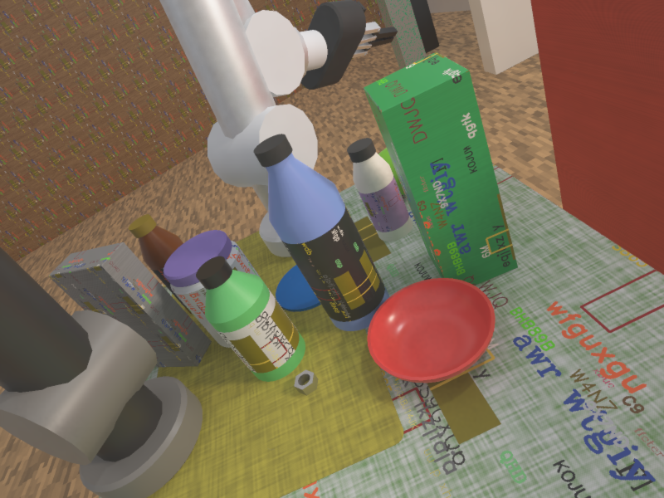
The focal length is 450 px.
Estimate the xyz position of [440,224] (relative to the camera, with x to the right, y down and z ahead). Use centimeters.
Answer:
(9.5, -2.1, 39.0)

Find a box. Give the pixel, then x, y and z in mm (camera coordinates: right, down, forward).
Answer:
[445, 167], at (92, -66, 360)

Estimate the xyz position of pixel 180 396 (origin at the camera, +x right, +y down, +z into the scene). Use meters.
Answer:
(-0.149, 0.144, 0.436)

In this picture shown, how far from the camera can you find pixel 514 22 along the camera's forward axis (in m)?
2.284

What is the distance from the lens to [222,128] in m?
0.541

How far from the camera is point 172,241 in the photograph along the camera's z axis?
0.555 metres

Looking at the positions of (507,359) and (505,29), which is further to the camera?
(505,29)

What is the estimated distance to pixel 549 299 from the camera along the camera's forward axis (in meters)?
0.388

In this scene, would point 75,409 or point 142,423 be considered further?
point 142,423

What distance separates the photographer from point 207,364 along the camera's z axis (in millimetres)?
512

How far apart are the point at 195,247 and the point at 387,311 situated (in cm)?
21.9

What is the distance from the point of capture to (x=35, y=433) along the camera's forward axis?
354mm

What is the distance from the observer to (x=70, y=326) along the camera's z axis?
360 millimetres

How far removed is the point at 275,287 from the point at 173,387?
17.5 centimetres

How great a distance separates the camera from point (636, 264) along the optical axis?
0.378 metres

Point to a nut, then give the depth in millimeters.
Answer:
[309,385], 413 millimeters

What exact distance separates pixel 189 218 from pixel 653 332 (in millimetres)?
2606

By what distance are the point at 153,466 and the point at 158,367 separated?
172 millimetres

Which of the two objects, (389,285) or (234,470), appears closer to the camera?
(234,470)

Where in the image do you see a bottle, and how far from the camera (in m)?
(251, 320), 0.405 m
